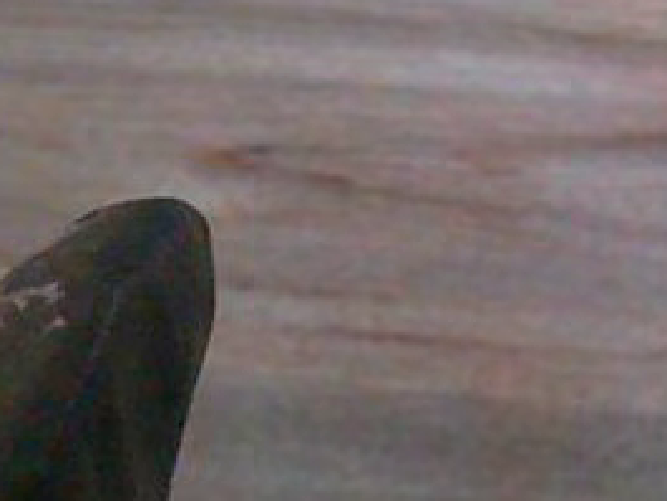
If I'm looking through this camera, how far away is pixel (x=386, y=456), in centimeters? No need to be exact.
Answer: 15
What distance separates pixel (x=61, y=285) from the camera, in centimeters? No need to be exact.
Answer: 8
which is deeper pixel (x=436, y=187) or pixel (x=308, y=343)
Answer: pixel (x=436, y=187)
ok so pixel (x=28, y=16) and pixel (x=127, y=253), which one is further away from the camera in this shot
Answer: pixel (x=28, y=16)
how far pixel (x=436, y=187) from pixel (x=308, y=343)
(Unit: centimeters) No need to be exact.
Answer: 5
